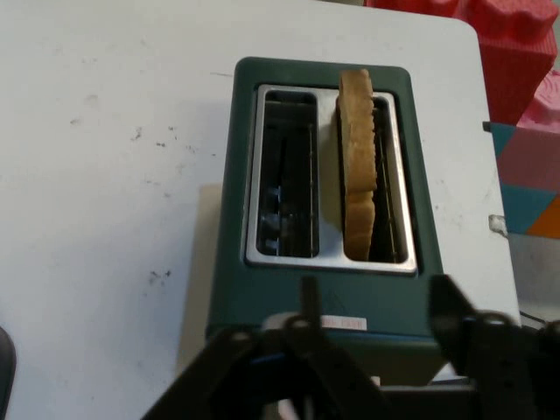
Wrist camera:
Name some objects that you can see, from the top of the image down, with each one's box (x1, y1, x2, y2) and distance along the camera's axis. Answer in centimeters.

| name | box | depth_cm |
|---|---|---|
| red toy block | [364, 0, 558, 125] | 85.2 |
| green toaster | [206, 58, 444, 385] | 39.7 |
| bread slice | [338, 69, 376, 261] | 28.4 |
| black plastic object | [0, 328, 16, 420] | 39.6 |

